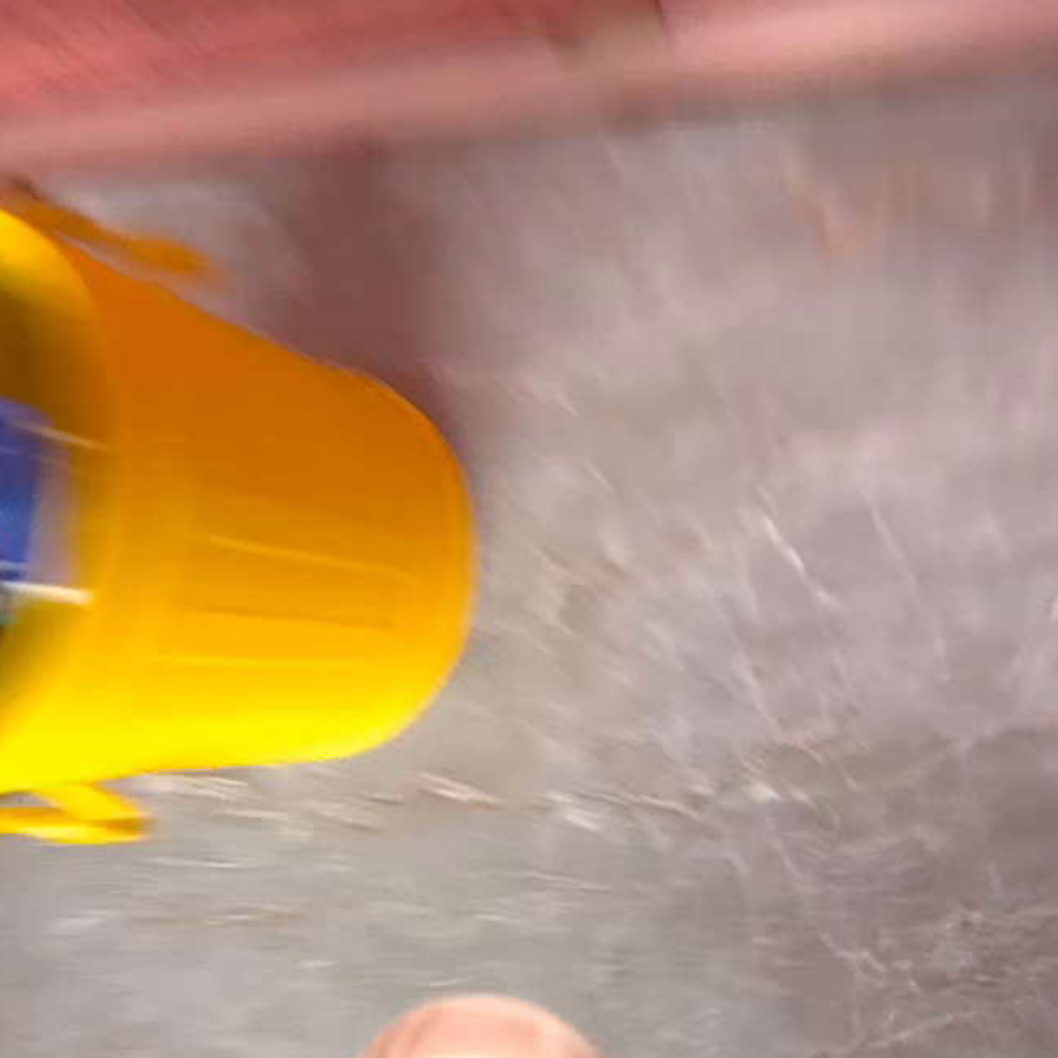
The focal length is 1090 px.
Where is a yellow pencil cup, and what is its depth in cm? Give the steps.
Location: (252, 616)
Edges: (46, 838), (158, 283)
Size in pixels = √((158 − 46)² + (838 − 283)²) = 566 px
Physical size ≈ 9.8 cm
Distance from the camera = focal length × physical size / size in pixels = 1090 × 9.8 / 566 = 18.9 cm
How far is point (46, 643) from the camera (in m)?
0.170
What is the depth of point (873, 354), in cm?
24.1
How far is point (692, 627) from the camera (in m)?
0.249
